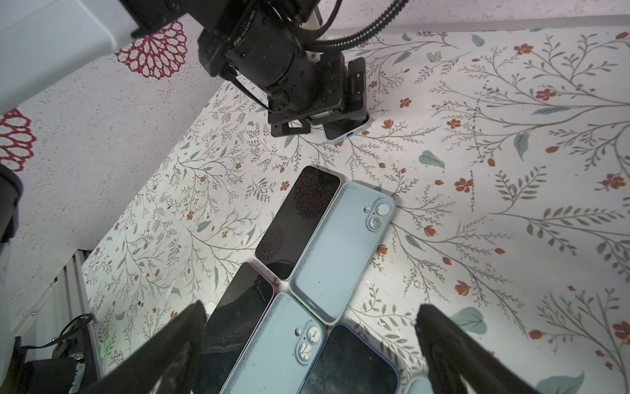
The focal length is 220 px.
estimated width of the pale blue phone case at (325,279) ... 0.075 m
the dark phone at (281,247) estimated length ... 0.145 m
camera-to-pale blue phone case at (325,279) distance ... 0.260 m
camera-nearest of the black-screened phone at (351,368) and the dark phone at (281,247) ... the black-screened phone
